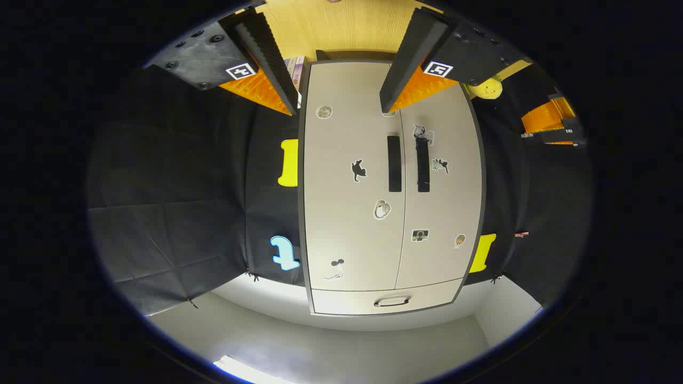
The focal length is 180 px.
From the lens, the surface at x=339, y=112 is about 38.4 centimeters away.
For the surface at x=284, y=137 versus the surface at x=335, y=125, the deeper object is the surface at x=284, y=137.
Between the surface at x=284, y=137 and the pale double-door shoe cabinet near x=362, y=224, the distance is 67.2 centimeters.
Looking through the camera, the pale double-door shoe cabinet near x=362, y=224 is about 38.8 centimeters away.
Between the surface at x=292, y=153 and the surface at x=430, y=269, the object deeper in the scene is the surface at x=292, y=153.
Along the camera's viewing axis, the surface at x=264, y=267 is 83.4 centimeters out.
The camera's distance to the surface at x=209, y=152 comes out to 65.2 centimeters.
